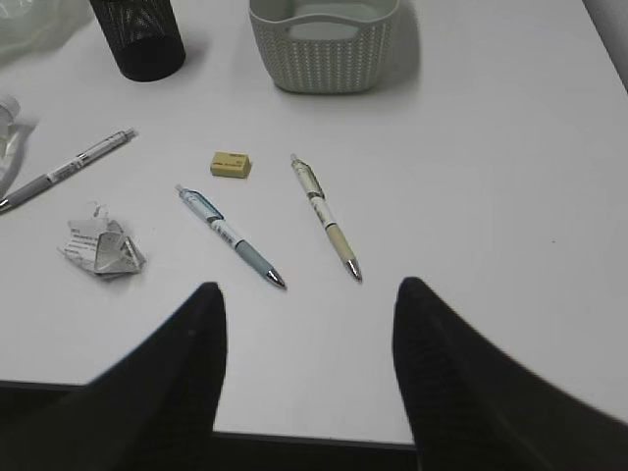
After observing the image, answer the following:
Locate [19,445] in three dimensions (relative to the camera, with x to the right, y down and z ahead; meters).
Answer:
(-0.037, 0.028, 0.060)

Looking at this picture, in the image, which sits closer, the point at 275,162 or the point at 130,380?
the point at 130,380

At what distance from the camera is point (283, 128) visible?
0.49 m

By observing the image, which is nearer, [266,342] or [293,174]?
[266,342]

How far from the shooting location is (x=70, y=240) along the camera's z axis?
39.5 cm

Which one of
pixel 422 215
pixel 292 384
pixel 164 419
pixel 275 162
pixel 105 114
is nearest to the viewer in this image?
pixel 164 419

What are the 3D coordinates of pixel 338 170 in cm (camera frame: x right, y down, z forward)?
(2.0, -4.4, 44.7)

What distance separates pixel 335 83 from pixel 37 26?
378 millimetres

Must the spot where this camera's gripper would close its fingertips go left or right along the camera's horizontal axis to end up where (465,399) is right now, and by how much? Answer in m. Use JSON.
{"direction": "right", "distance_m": 0.024}

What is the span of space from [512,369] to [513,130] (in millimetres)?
433

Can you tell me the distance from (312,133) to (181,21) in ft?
0.89

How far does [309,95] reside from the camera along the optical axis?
1.689 ft

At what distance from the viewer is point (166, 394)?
0.08 metres

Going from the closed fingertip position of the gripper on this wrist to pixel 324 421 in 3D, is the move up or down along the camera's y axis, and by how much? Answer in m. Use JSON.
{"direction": "down", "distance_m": 0.107}

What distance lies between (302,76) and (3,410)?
14.81 inches

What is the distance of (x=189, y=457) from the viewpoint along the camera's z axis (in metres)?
0.09

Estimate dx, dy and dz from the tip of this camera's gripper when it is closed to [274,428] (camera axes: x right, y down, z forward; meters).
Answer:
(-0.026, 0.111, 0.192)

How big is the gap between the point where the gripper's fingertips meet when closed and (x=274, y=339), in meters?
0.24

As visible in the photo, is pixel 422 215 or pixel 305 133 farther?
pixel 305 133

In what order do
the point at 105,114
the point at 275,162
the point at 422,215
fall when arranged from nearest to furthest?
the point at 422,215 → the point at 275,162 → the point at 105,114

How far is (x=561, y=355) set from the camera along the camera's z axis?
333mm

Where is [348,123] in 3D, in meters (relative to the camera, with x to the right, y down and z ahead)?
(0.033, -0.096, 0.486)

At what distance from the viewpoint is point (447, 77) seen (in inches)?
20.57

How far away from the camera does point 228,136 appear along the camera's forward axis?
482 millimetres

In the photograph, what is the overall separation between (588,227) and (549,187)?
4.7cm

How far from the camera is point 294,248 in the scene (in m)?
0.40
